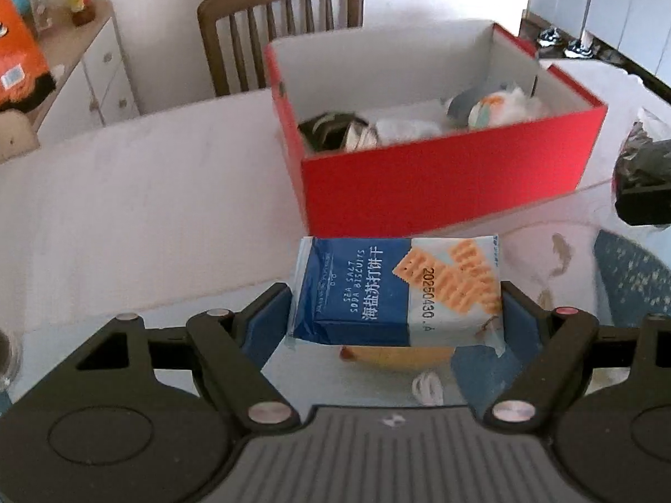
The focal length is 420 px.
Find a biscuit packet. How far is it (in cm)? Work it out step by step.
Pixel: (422, 290)
Edges: (396, 346), (402, 238)
Size in the image = sqrt((402 - 396)^2 + (346 - 238)^2) = 108 px
Actual size: about 3.9 cm
Distance from the camera = focal length * actual size / size in the image = 420 * 3.9 / 108 = 15.2 cm
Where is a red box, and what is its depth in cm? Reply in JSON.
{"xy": [401, 190], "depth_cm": 31.1}
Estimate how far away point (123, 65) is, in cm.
91.8
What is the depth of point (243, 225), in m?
0.362
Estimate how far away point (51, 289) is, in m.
0.286
